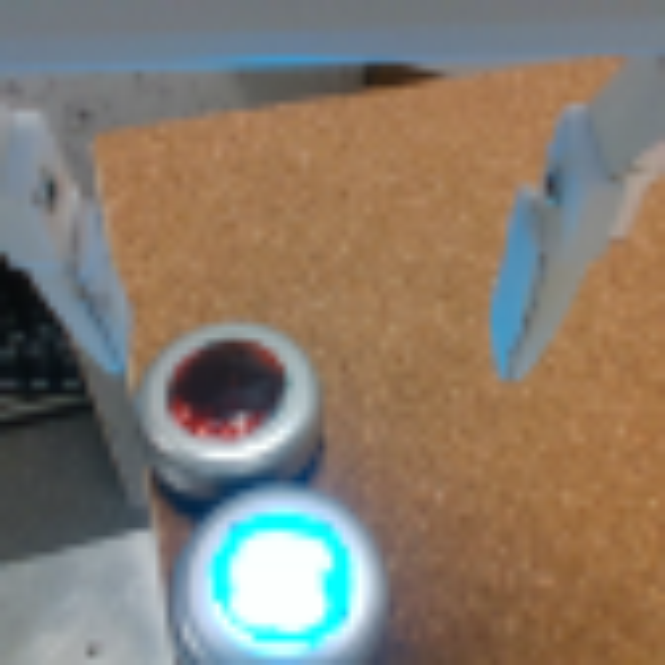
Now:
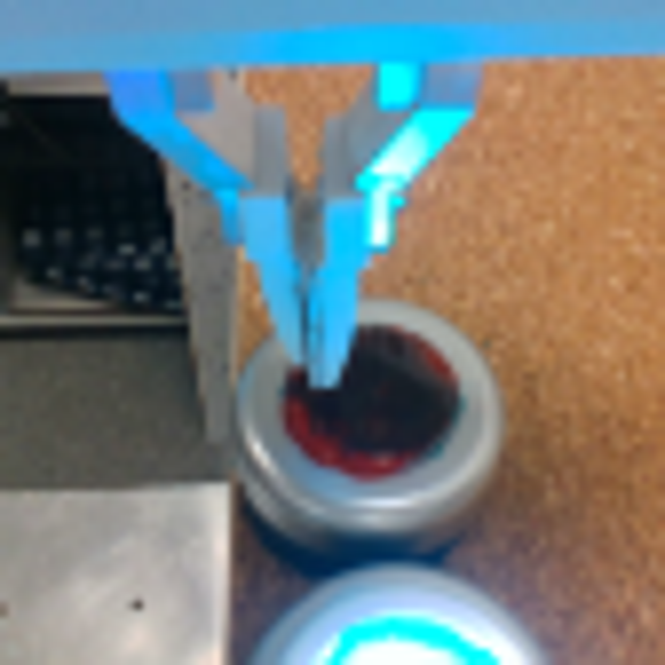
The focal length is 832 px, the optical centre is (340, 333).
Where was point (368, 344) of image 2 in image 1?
[218, 353]
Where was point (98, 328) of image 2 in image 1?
[1, 421]
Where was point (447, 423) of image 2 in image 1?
[280, 393]
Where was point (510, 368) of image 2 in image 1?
[331, 355]
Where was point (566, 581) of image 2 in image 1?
[385, 486]
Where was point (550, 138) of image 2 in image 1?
[339, 187]
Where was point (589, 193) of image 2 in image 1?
[372, 223]
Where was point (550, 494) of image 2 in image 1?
[368, 434]
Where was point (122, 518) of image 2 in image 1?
[63, 576]
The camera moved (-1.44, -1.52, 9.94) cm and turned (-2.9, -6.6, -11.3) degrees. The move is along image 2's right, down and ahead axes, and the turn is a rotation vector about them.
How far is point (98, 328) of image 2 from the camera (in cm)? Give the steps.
In image 1: (1, 421)
Lens distortion: small
Without the rotation = (1, 421) rotated by (2.9, 6.6, 11.3) degrees = (102, 320)
Shift in y = 320 - 328 = -8 px, too small to triangulate
Depth ≈ 170.7 cm
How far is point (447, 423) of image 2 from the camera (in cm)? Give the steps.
In image 1: (280, 393)
Lens distortion: small
Without the rotation = (280, 393) rotated by (2.9, 6.6, 11.3) degrees = (369, 347)
Shift in x = 369 - 447 = -78 px
Pixels from centre = 369 - 340 = 29 px
Depth = (focal length · move right - pixels from centre · move ahead) / shift = (832 · (-1.44) - 29 · 9.94) / (-78) = (-1198.08 - 288.26) / (-78) = -1486.34 / (-78) = 19.1 cm
